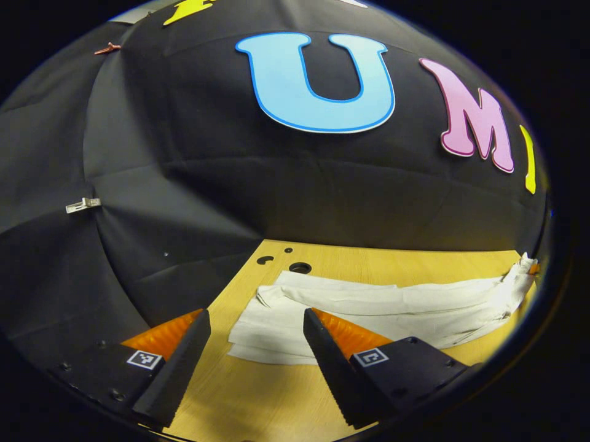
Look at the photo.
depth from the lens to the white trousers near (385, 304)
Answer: around 328 mm
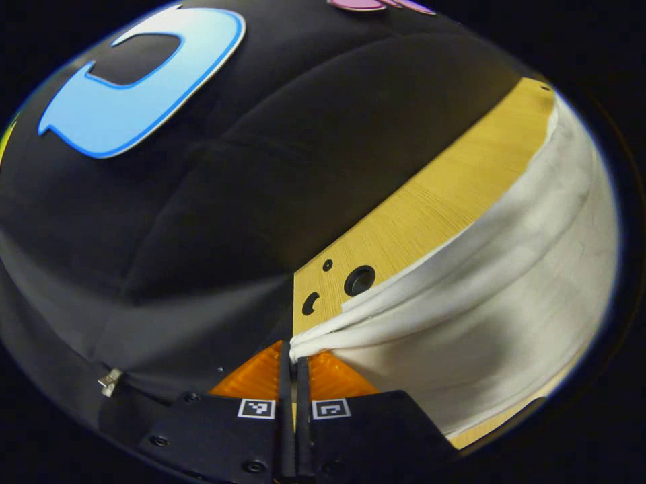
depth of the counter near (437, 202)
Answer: around 287 mm
